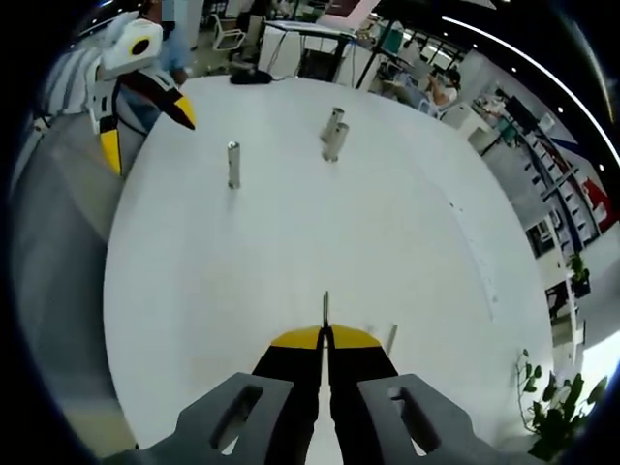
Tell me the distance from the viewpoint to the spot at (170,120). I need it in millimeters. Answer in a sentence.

The z-distance from the camera to the spot at (170,120) is 260 millimeters.

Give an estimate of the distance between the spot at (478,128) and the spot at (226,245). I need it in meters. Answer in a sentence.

The distance of the spot at (478,128) from the spot at (226,245) is about 3.921 meters.

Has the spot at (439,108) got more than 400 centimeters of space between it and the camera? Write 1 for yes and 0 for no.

0

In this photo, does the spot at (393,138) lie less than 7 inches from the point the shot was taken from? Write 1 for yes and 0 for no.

0

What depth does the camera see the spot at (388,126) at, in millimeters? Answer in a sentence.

Looking through the camera, the spot at (388,126) is about 450 millimeters away.

